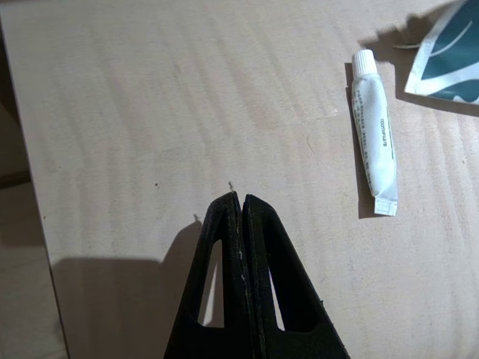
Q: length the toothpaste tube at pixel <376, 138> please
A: 0.075 m
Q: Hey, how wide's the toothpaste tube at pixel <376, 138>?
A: 0.013 m
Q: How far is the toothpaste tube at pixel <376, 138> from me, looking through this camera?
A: 0.170 m
